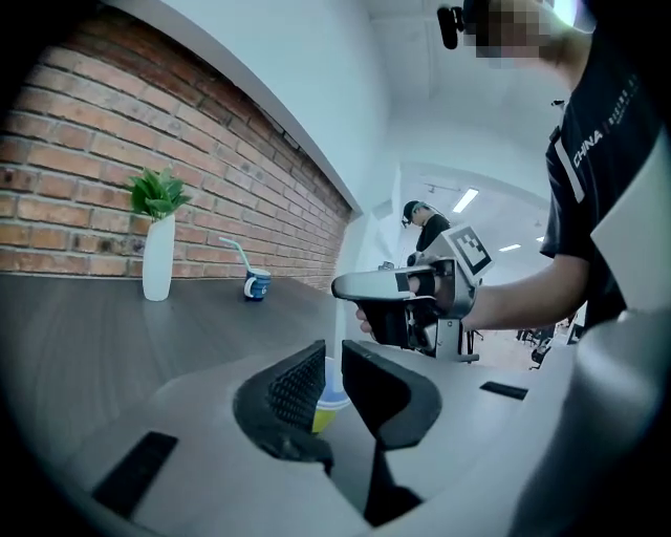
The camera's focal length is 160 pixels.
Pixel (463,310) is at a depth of 126 millimeters.
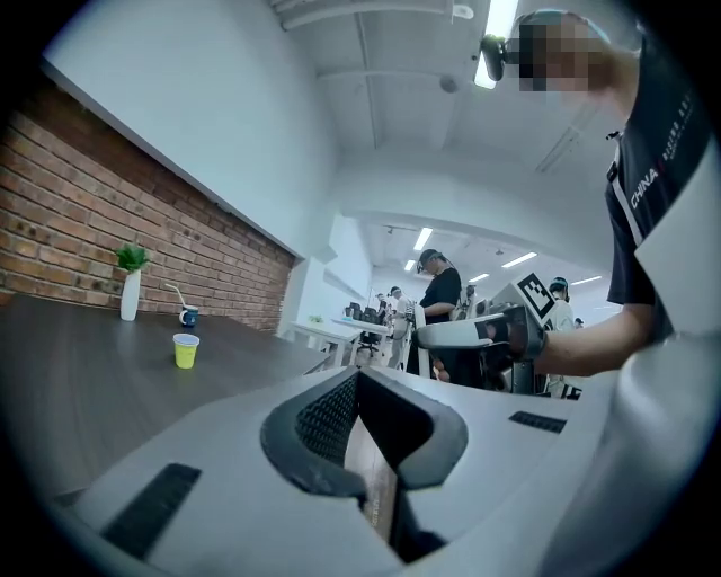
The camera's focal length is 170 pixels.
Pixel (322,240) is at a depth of 1760 millimeters.
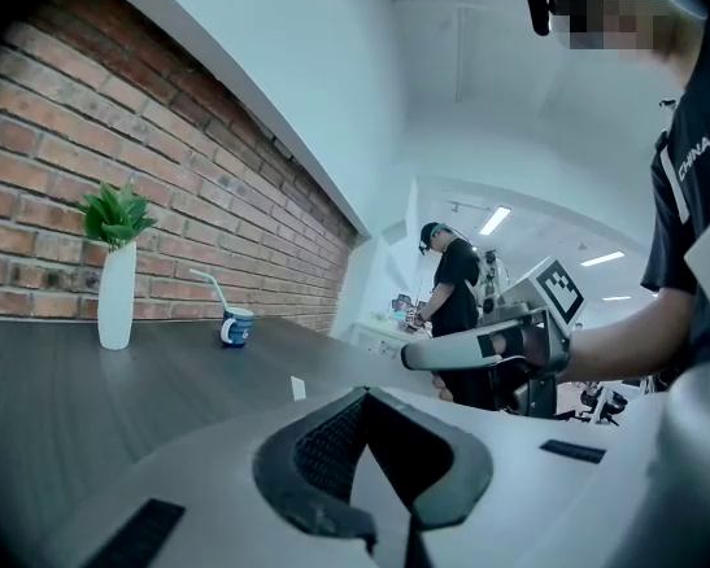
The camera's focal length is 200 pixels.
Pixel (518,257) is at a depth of 3941 millimeters.
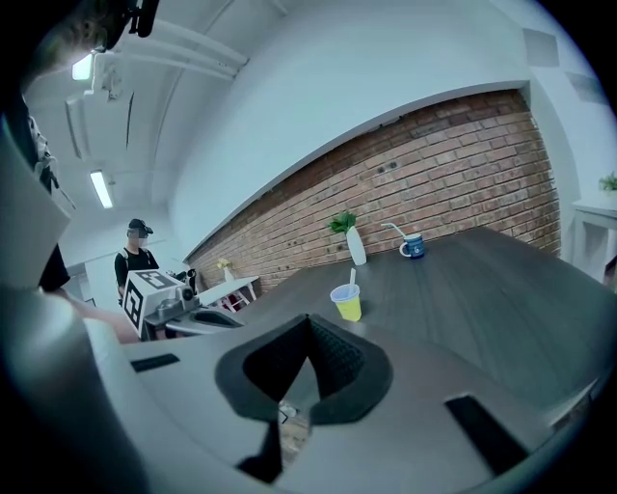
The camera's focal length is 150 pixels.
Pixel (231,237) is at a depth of 1603 millimeters.
